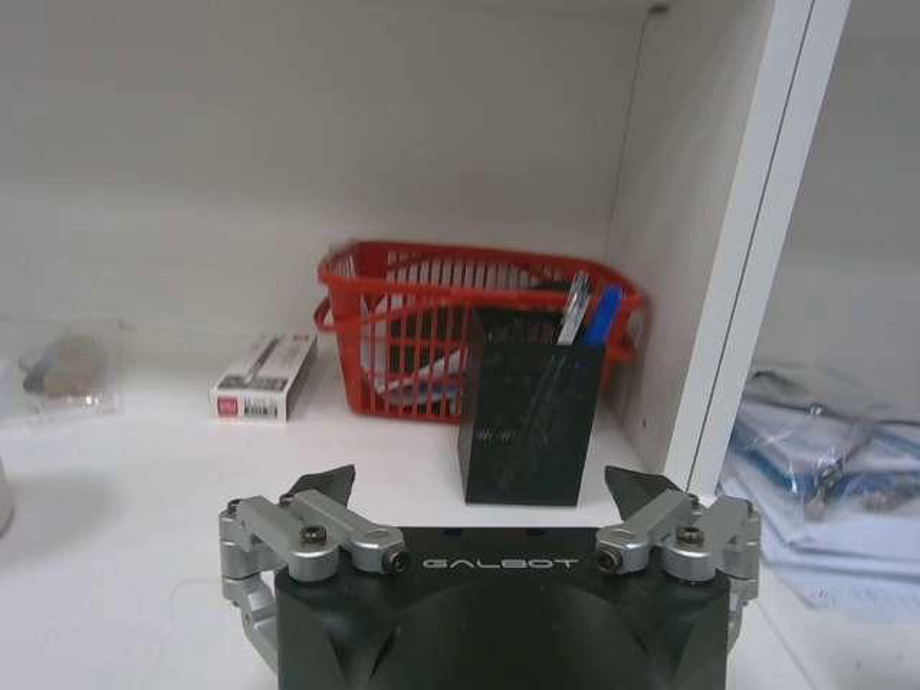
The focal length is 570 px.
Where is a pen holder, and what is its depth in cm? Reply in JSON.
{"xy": [531, 420], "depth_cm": 33.4}
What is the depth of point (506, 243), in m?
0.56
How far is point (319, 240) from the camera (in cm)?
56.4
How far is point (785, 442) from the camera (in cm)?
37.1
